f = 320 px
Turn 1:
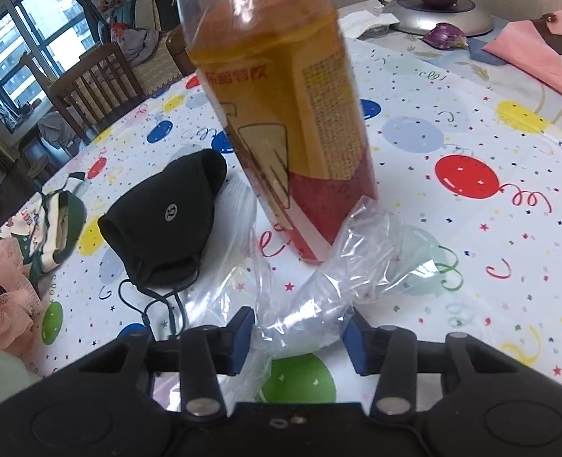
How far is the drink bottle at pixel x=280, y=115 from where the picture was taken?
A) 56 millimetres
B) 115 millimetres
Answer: B
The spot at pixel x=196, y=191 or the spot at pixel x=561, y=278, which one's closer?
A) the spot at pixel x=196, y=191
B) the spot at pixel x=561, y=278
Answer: B
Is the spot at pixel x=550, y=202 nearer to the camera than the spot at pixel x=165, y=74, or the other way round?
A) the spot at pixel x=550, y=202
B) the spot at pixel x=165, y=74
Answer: A
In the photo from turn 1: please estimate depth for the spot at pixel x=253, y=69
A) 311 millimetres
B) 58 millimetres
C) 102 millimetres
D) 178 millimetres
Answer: C
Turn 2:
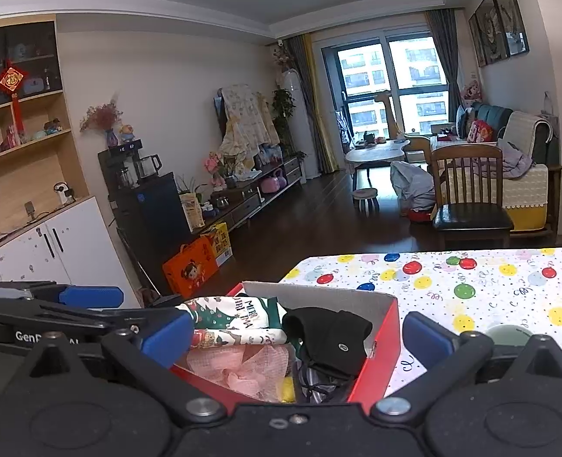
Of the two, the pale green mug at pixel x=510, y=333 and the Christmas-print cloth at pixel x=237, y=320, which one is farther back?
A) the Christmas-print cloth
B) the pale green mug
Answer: A
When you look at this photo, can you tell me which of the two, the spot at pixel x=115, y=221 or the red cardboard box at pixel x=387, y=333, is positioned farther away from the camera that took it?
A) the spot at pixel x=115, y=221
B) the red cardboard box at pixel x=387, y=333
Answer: A
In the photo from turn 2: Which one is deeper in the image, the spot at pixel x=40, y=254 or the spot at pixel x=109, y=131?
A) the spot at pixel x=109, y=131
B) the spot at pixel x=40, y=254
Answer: A
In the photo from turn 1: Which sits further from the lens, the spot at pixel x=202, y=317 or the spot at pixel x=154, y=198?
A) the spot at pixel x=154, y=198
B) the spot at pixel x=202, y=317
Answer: A
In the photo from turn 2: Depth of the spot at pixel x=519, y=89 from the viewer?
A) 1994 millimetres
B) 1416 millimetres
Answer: A
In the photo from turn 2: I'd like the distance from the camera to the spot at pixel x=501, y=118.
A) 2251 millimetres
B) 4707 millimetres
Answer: A
